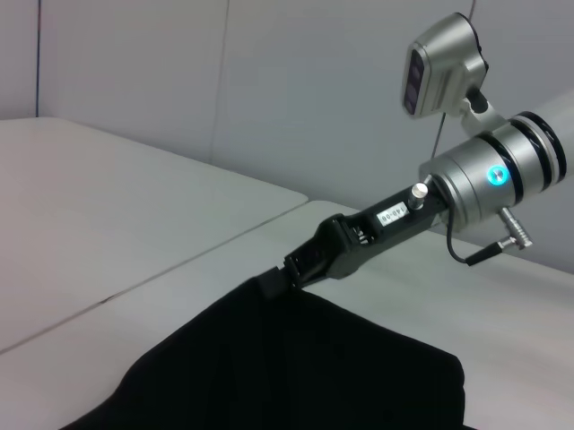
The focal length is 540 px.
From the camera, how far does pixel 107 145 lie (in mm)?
983

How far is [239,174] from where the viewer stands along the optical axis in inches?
37.98

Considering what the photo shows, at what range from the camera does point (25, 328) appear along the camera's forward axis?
1.409 feet

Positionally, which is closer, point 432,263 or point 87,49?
point 432,263

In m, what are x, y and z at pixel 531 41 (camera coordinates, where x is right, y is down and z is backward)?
(0.339, -0.240, -0.747)

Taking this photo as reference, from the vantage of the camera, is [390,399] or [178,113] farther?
[178,113]

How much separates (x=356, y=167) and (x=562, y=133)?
1.583 ft

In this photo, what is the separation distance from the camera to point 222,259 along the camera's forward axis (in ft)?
2.007

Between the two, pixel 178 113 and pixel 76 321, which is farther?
pixel 178 113

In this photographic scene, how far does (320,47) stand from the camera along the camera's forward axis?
86.2 centimetres

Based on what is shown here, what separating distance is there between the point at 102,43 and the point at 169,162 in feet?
0.887

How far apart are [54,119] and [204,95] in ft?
1.101

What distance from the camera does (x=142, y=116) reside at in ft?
3.372

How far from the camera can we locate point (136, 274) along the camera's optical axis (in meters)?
0.544

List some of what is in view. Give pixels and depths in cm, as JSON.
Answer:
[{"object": "shirt", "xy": [296, 367], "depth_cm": 41.2}]

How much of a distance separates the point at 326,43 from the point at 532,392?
0.592 metres

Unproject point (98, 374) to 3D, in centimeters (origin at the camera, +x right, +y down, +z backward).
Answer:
(-13.0, 11.2, -39.2)

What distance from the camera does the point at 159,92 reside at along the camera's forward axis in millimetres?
999
